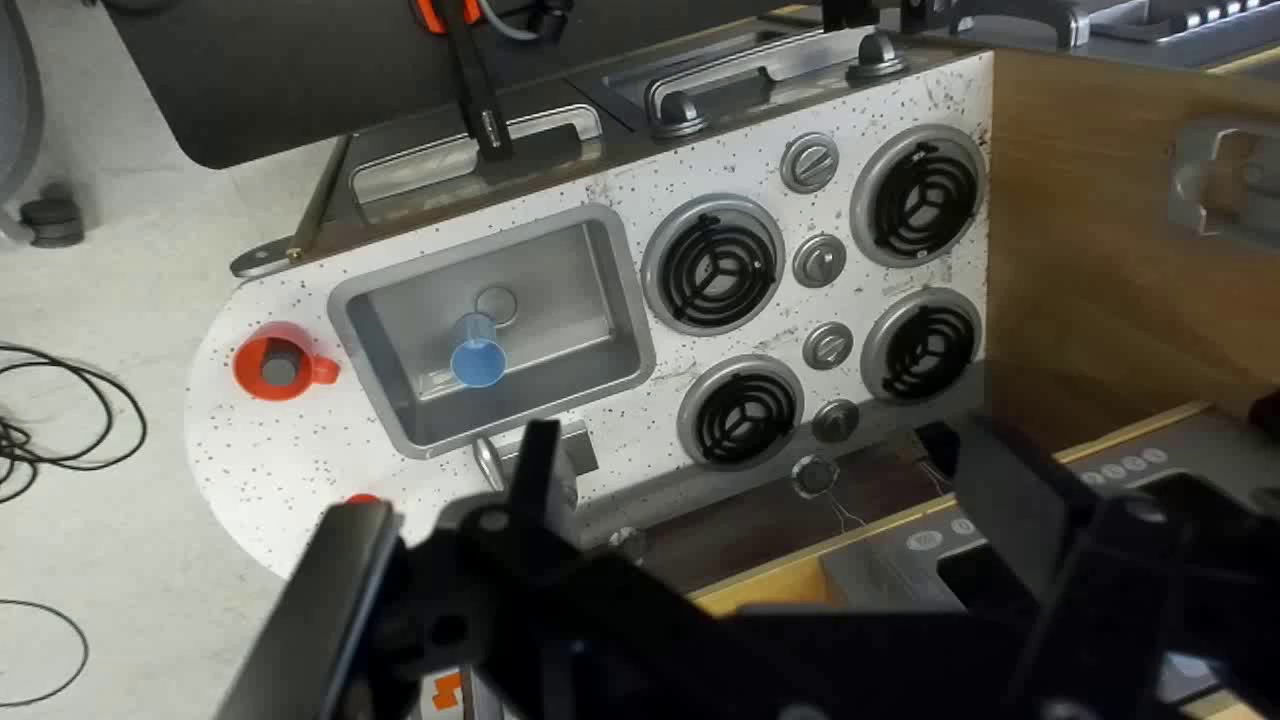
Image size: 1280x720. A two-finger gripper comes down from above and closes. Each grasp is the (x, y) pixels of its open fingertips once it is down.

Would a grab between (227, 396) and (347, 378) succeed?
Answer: No

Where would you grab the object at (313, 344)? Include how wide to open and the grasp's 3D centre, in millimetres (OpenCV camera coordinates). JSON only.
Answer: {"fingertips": [[219, 369], [343, 357]], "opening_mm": 90, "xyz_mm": [-276, 3, 569]}

